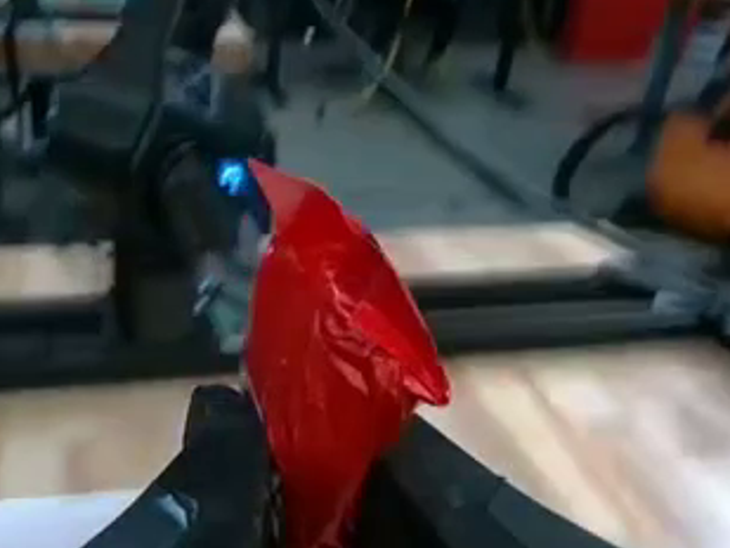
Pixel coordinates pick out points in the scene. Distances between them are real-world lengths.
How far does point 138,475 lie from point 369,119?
3.481 meters

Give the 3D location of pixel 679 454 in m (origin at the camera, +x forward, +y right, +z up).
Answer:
(0.432, 0.163, -0.096)

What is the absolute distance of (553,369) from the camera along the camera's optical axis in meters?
0.492

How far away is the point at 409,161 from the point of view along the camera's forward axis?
10.673 ft

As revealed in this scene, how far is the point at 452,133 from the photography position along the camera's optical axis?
11.673ft

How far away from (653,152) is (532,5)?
5.642 ft

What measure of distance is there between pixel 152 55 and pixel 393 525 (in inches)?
12.91

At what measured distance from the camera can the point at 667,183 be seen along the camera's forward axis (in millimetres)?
2838

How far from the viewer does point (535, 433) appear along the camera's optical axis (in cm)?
43.3

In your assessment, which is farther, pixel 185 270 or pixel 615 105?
pixel 615 105

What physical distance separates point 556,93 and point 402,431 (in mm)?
4465

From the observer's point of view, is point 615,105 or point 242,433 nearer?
point 242,433

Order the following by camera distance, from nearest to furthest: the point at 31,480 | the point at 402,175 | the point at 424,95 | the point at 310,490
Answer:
the point at 310,490, the point at 31,480, the point at 402,175, the point at 424,95

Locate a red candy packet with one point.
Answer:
[336,348]

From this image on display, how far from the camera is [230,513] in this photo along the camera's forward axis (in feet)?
0.217

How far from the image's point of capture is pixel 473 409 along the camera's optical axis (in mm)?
445

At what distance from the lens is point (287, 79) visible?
417.5cm

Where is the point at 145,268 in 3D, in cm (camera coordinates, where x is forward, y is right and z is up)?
(40.0, -11.7, 0.3)
